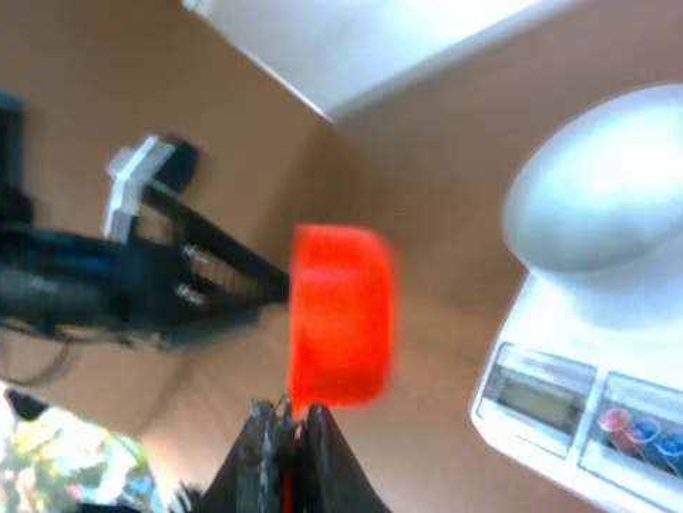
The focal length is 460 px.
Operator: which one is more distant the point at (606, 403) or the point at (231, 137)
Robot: point at (231, 137)
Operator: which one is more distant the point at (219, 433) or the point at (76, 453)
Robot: point at (76, 453)
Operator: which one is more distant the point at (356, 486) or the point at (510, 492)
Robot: point at (510, 492)
